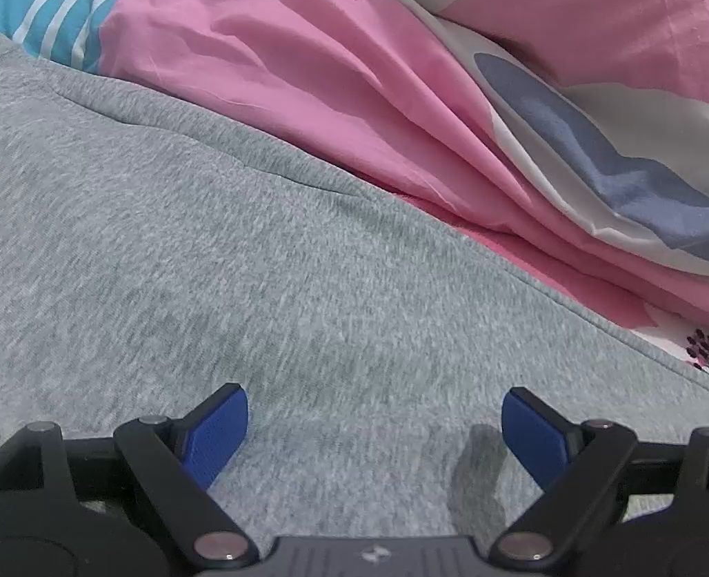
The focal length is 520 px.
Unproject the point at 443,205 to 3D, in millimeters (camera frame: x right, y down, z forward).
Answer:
(54, -50, 306)

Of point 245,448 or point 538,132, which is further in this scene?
point 538,132

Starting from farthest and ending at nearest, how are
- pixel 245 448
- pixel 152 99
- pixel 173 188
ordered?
1. pixel 152 99
2. pixel 173 188
3. pixel 245 448

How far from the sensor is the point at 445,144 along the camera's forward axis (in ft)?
0.95

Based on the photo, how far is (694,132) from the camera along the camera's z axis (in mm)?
250

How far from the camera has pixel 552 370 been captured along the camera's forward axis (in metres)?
0.20

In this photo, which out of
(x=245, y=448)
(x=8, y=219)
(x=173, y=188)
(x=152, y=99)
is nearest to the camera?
(x=245, y=448)

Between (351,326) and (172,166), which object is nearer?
(351,326)

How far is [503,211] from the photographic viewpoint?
30.3 cm

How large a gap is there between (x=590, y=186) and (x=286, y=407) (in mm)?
230

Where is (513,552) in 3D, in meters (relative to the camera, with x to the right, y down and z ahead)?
(0.021, 0.035, 0.060)

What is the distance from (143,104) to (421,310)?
0.19 m

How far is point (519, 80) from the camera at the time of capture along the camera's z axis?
0.932ft

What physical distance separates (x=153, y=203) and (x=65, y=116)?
8.3 cm

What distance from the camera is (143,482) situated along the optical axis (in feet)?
0.24

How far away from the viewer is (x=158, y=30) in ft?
0.91

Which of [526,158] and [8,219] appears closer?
[8,219]

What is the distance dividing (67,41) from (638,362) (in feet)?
1.29

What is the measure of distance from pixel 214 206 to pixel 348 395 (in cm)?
10.7

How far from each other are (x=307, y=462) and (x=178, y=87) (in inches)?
9.46

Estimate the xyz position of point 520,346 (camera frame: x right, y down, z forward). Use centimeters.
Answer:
(6.9, 2.4, 20.6)

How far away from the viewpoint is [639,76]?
0.25m

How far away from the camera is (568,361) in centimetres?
20.8
